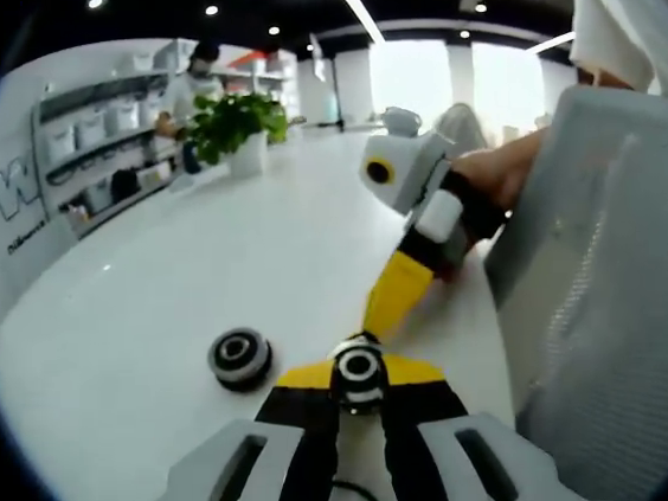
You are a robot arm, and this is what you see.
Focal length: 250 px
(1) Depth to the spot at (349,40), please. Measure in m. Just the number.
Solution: 3.885
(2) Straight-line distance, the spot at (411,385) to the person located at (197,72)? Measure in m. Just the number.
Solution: 1.783
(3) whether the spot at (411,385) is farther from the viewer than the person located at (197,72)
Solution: No.
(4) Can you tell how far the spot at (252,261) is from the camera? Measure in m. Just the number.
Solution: 0.274
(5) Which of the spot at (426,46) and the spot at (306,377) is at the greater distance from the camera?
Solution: spot at (426,46)
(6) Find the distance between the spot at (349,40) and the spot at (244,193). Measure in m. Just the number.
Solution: 5.373
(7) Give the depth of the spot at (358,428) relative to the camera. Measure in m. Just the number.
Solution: 0.107
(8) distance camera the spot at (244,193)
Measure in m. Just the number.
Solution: 0.560
